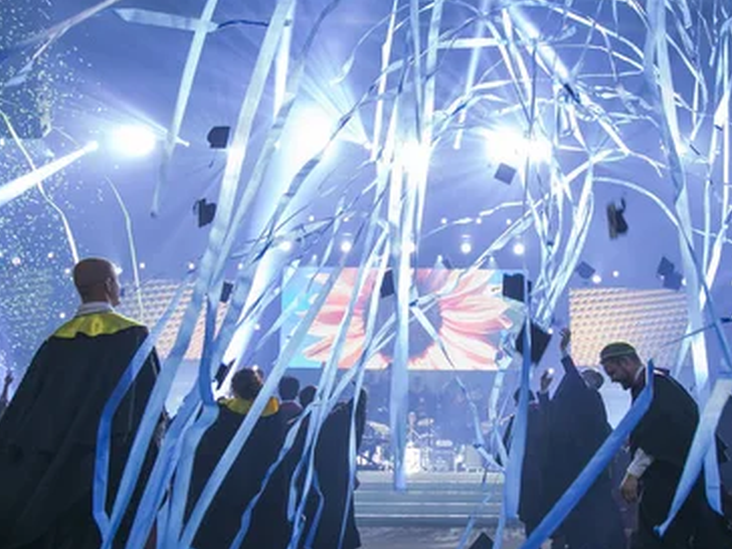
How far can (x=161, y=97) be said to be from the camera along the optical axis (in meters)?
12.7

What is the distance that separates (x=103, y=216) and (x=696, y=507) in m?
14.1

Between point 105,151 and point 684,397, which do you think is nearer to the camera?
point 684,397

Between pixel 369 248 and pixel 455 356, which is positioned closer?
pixel 369 248

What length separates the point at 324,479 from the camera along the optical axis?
6.13m

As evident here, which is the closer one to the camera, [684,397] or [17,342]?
[684,397]

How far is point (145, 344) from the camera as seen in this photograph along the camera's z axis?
1.63 metres

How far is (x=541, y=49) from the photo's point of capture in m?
1.86

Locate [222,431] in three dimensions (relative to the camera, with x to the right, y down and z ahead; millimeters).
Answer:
(-959, 1059, 5441)

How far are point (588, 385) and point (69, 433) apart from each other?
4596mm

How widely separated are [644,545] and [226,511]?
2768 millimetres

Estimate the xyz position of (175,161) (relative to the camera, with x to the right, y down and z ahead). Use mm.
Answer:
(-3738, -2234, 16201)

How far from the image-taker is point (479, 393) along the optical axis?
1651cm

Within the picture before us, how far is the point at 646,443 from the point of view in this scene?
4201 mm

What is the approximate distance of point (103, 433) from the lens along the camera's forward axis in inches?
60.7

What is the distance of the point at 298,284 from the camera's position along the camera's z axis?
14.4 m

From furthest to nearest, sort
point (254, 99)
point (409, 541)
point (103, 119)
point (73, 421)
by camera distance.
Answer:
point (103, 119) > point (409, 541) > point (73, 421) > point (254, 99)

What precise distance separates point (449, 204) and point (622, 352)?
477 inches

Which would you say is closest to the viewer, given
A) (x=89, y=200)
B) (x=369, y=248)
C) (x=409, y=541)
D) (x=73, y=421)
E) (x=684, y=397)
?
(x=369, y=248)

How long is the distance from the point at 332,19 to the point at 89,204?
787cm

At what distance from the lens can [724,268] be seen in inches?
675

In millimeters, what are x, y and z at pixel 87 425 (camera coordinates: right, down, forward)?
(-1042, 570, 3091)

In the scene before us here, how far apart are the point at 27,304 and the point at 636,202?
39.9 feet
